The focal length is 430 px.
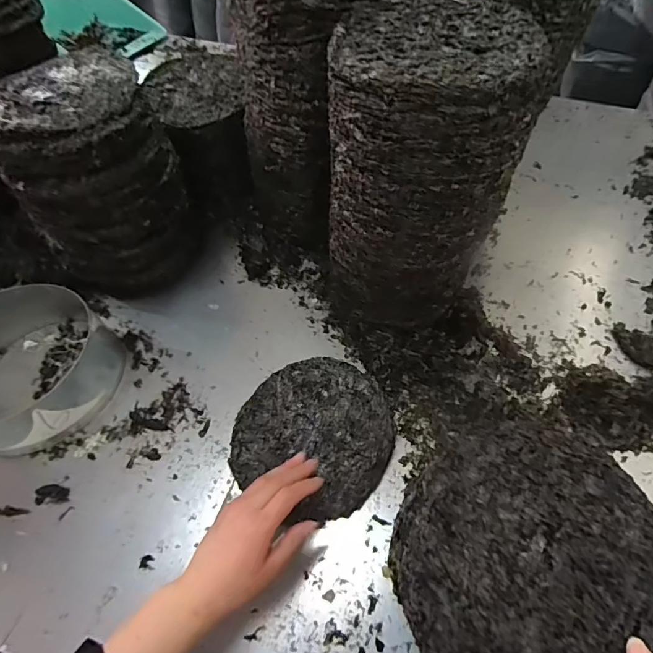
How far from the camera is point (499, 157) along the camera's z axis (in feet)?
1.21

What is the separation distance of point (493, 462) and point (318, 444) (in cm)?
25.2

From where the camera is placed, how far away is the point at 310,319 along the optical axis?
65.8cm

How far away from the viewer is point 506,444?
345 mm

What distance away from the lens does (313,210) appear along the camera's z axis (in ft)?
2.12

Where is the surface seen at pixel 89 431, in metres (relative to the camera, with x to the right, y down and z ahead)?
(-0.301, 0.135, 0.611)

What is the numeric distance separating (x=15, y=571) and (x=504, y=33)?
0.74 meters

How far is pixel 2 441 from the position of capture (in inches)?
22.05

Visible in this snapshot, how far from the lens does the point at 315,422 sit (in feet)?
1.83

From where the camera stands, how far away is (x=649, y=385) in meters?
0.54

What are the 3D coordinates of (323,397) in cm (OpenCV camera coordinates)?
(0.0, 9.2, 57.4)

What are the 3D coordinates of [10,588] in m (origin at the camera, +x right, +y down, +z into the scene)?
(-0.330, 0.279, 0.516)

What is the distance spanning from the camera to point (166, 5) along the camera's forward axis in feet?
6.90

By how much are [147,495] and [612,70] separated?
1.59 meters

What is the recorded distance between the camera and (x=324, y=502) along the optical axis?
50.5 cm

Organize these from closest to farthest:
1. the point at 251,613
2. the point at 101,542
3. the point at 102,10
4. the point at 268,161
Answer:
the point at 251,613 < the point at 101,542 < the point at 268,161 < the point at 102,10

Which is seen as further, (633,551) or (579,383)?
(579,383)

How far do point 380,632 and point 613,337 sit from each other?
1.579ft

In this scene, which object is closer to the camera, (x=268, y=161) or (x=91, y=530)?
(x=91, y=530)

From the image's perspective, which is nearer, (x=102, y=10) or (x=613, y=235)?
(x=613, y=235)

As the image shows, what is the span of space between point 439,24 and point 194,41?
0.98m

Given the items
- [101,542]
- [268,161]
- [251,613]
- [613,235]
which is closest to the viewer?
[251,613]

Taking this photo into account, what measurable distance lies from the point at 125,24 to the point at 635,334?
54.79 inches
